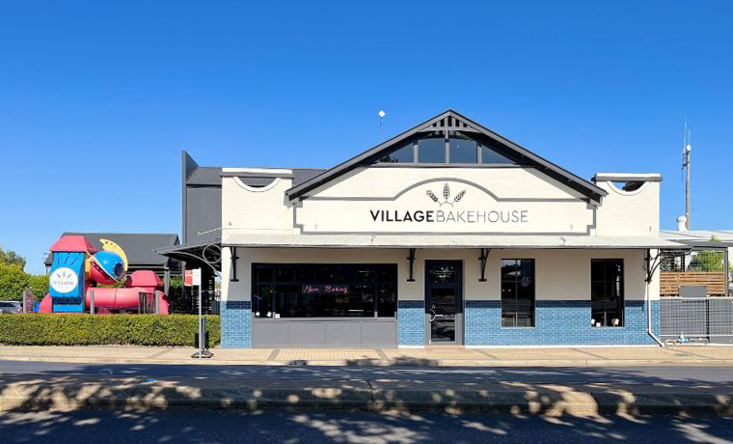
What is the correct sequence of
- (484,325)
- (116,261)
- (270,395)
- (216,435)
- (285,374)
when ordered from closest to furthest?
(216,435)
(270,395)
(285,374)
(484,325)
(116,261)

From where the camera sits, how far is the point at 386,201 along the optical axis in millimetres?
19484

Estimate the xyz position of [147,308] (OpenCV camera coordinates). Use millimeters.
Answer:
(-8343, 3282, 23656)

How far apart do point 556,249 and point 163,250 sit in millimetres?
12288

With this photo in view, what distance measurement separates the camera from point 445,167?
64.4ft

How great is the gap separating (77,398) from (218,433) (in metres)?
2.00

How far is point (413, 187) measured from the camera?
1955 cm

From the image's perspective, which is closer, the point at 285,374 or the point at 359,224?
the point at 285,374

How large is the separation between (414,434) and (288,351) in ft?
40.0

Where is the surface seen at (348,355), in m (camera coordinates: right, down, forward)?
(-0.50, 3.71, 17.27)

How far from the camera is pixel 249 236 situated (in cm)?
1873

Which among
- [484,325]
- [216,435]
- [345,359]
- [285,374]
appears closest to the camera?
[216,435]

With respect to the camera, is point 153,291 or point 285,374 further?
point 153,291

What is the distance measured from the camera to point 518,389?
7953 mm

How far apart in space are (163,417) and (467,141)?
48.9 feet

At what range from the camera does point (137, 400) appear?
283 inches

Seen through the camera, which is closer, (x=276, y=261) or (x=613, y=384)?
(x=613, y=384)

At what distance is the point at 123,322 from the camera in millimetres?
19141

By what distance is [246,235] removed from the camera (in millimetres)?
18938

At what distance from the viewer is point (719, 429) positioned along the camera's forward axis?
681cm

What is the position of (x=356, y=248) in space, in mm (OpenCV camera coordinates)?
(-306, 801, 18797)

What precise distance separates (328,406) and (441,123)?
1366 cm

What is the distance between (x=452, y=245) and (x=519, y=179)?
12.0 ft
